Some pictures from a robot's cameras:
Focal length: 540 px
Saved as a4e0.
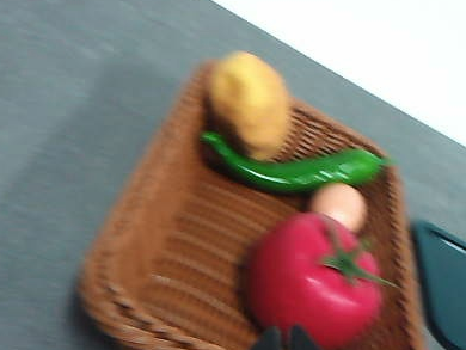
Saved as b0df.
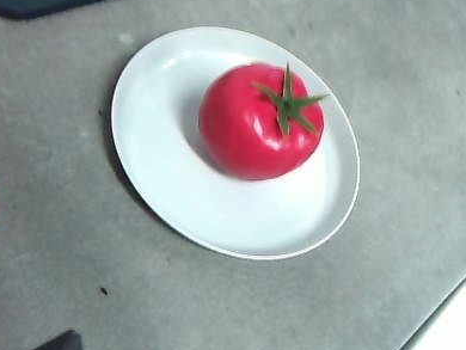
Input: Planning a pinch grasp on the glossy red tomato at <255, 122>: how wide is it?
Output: Roughly 3.3 in
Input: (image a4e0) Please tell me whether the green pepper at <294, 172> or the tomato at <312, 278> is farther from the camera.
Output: The green pepper
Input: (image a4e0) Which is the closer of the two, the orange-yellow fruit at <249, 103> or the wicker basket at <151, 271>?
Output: The wicker basket
